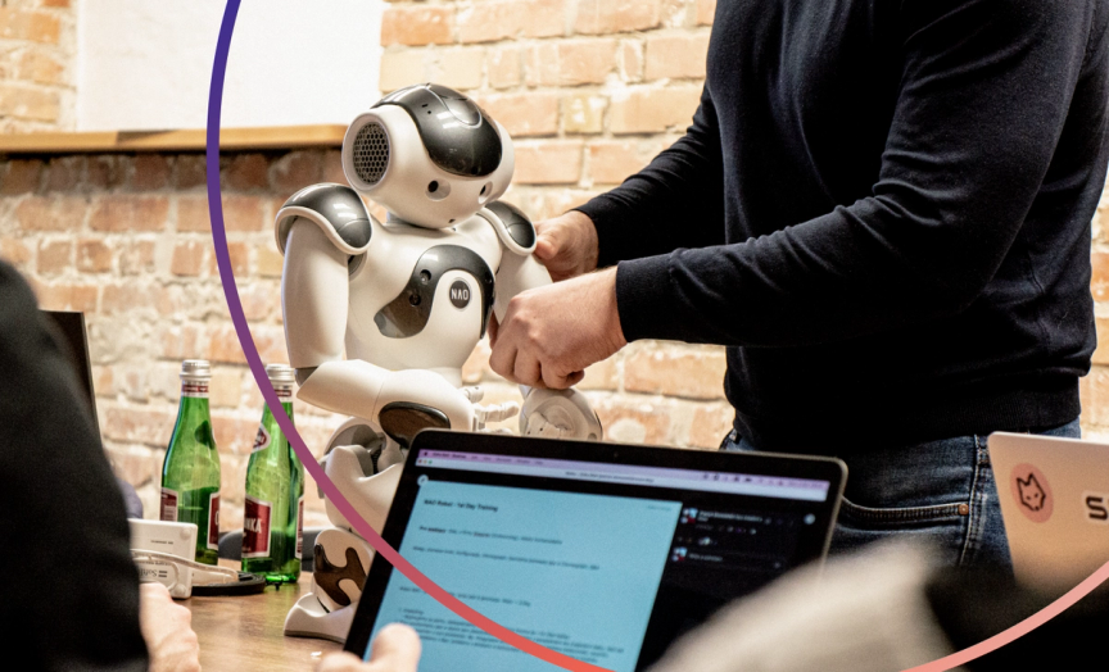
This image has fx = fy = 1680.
### does the nao robot located at (403, 312) sit closer to the lens than the green glass bottle located at (274, 495) does
Yes or no?
yes

### Tell me how far into the scene the robot shoulder joint located at (329, 216) sits, measured from the camera. Tell me briefly.
Around 152cm.

### At what distance from the camera does pixel (600, 535) appear? Tell me briefly.
Depth: 115cm.

### What's the z-distance of pixel (815, 372) from the camera? Tell me briefly.
Roughly 154cm from the viewpoint.

### How far does the camera sit from pixel (808, 312)? Tell me briefly.
Maybe 142cm.

### For this image, determine the depth of pixel (692, 275). Tell me briefly.
Close to 143cm.

